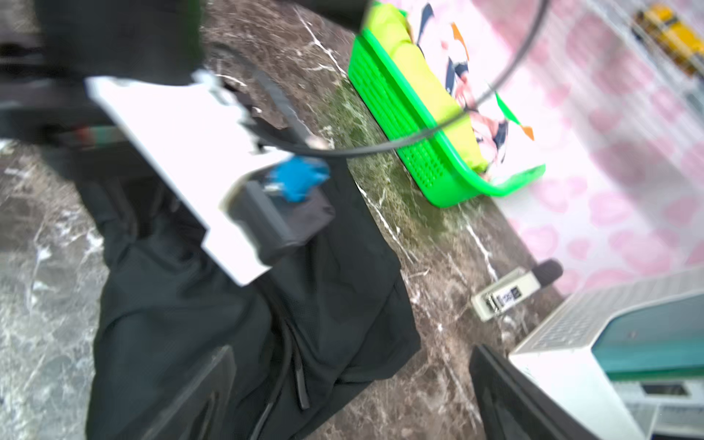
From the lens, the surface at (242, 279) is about 12 cm away.
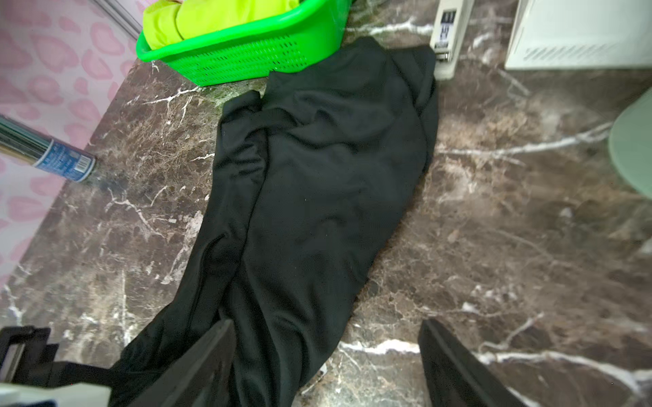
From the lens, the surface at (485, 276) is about 19 cm away.
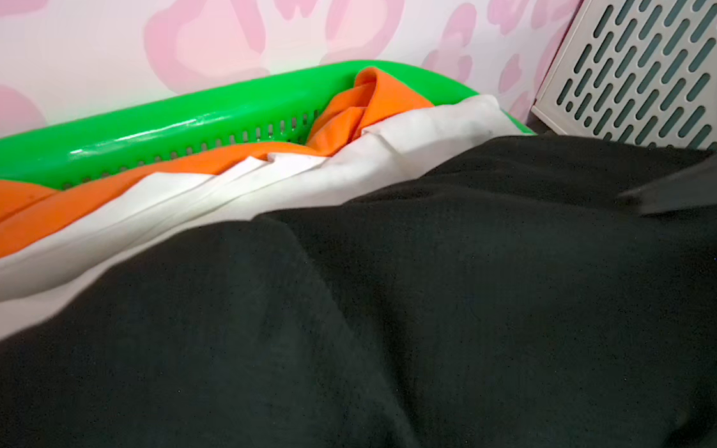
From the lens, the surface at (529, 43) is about 35 cm away.
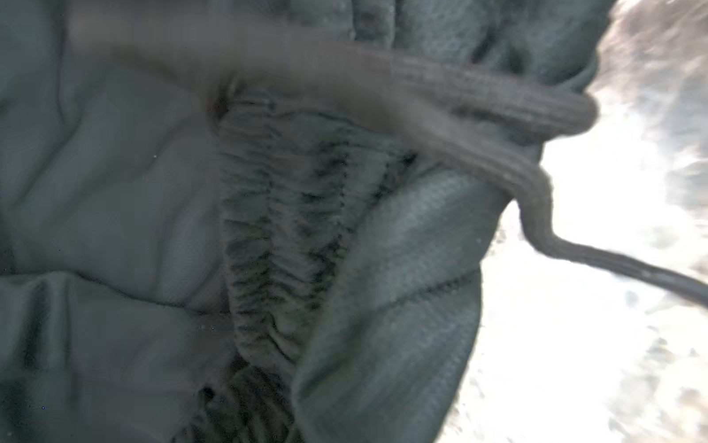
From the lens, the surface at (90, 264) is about 14 cm away.
